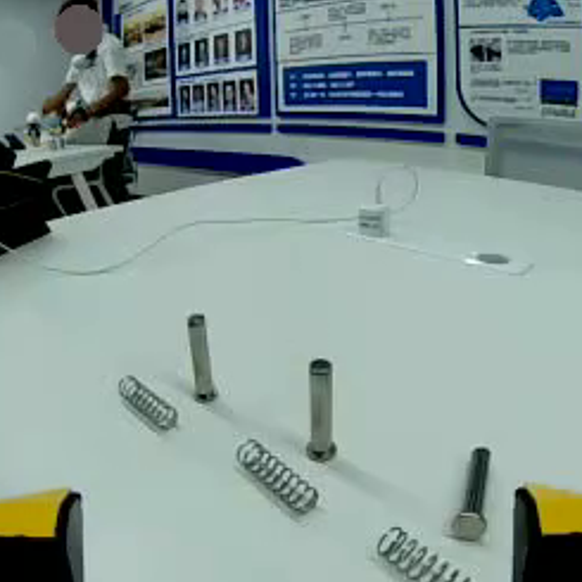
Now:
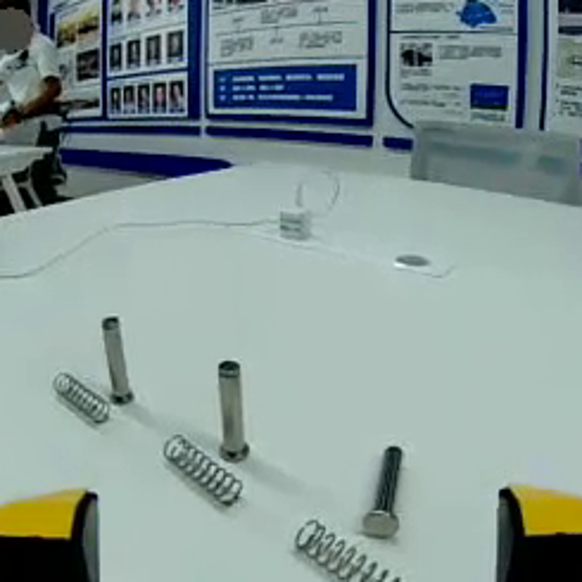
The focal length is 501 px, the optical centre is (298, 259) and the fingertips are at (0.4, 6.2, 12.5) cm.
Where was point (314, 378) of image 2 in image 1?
[399, 377]
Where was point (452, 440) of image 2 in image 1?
[535, 441]
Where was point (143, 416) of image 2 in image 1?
[228, 415]
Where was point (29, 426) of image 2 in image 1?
[94, 428]
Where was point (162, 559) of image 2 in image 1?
[237, 564]
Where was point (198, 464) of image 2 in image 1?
[272, 469]
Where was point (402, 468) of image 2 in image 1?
[489, 469]
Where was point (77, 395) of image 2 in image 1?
[141, 400]
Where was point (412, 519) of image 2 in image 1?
[496, 521]
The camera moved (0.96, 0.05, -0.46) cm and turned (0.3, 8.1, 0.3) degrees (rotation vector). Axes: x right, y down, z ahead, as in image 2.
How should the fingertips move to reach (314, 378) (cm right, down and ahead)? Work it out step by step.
Match in image 1: (399, 377)
Lens distortion: too large to triangulate
Depth ≈ 34.3 cm
Right of the camera ≈ 1.1 cm
Down from the camera ≈ 8.3 cm
Offset = (right, down, depth) - fingertips = (1.1, 8.3, 34.3) - (0.4, 6.2, 12.5) = (0.7, 2.1, 21.8) cm
Between the fingers? no
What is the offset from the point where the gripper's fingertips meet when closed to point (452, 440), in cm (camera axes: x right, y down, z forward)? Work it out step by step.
Match in image 1: (535, 441)
Lens distortion: too large to triangulate
Depth ≈ 27.4 cm
Right of the camera ≈ 9.2 cm
Down from the camera ≈ 10.8 cm
Offset = (right, down, depth) - fingertips = (9.2, 10.8, 27.4) - (0.4, 6.2, 12.5) = (8.8, 4.6, 14.9) cm
Between the fingers? no
